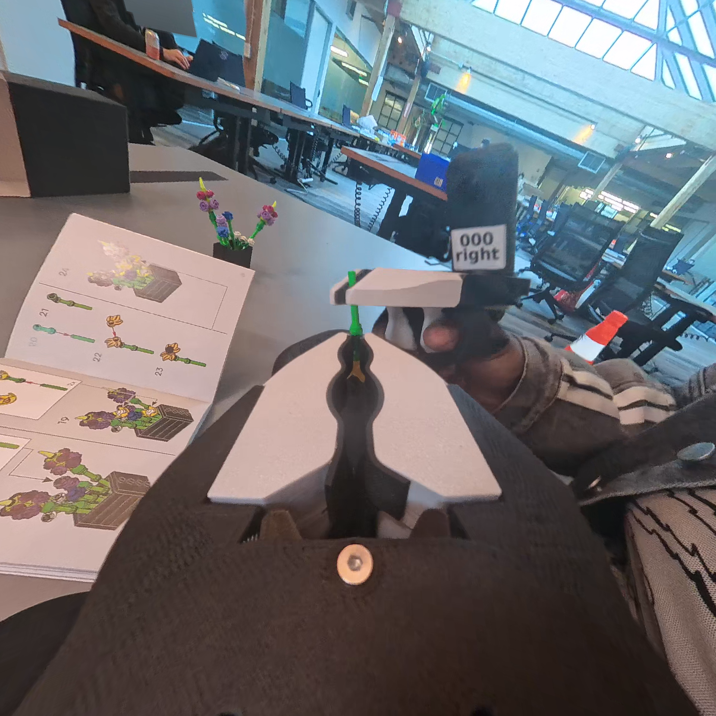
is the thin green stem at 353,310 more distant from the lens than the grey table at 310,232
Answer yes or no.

No

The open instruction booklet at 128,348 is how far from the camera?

Approximately 19.3 cm

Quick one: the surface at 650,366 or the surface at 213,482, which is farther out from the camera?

The surface at 650,366

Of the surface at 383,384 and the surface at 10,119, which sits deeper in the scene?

The surface at 10,119

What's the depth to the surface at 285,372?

Approximately 10.1 cm

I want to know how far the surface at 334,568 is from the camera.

Approximately 4.9 cm

